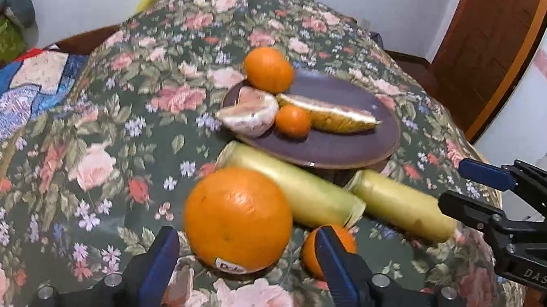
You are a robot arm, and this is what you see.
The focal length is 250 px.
**Question:** Determine whether the large orange is wider than 2.7 centimetres. True or false?
**Answer:** True

**Question:** the counter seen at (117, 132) or the large orange nearer to camera
Reply in plain English.
**Answer:** The large orange, it seems.

**Question:** Compute the norm of the vector from the large orange seen at (237, 217) to the counter. Reply in plain English.
**Answer:** Looks like 15.7 centimetres.

